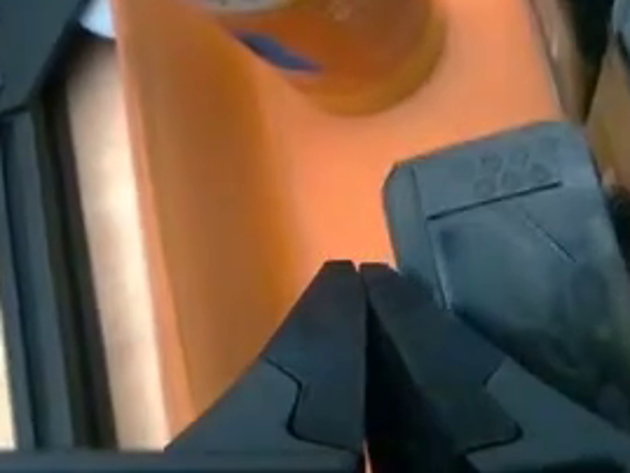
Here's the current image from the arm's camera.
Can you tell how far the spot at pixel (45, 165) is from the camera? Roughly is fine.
22 centimetres.

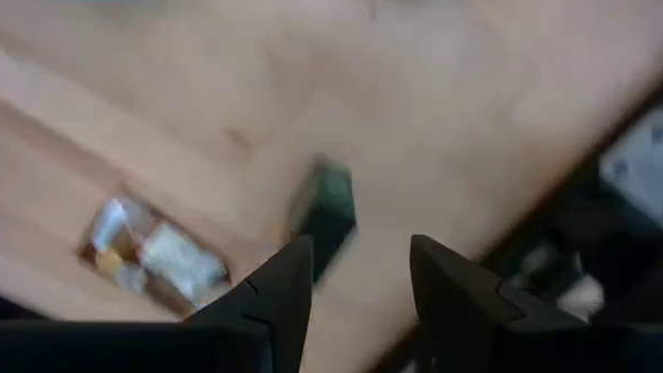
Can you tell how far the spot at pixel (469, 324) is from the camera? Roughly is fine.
7 centimetres.

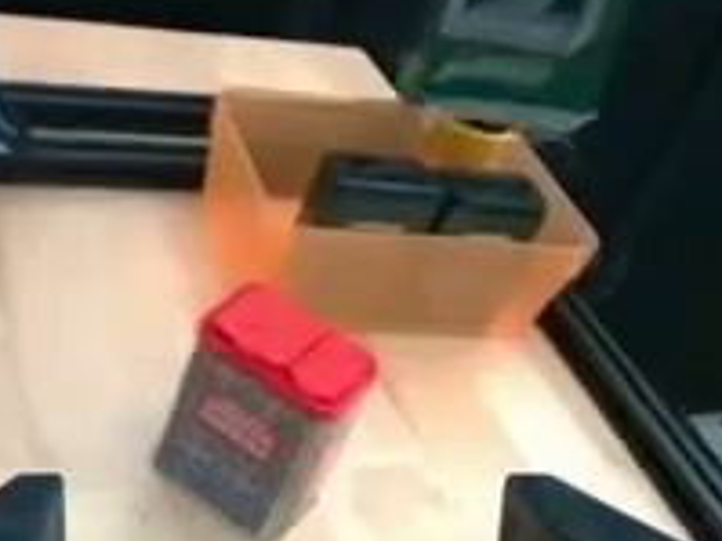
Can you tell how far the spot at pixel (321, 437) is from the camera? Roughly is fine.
45 centimetres.

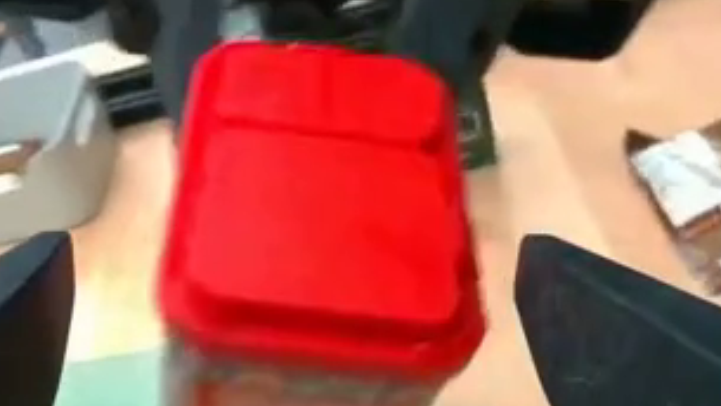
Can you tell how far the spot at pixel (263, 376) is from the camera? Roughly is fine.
11 centimetres.

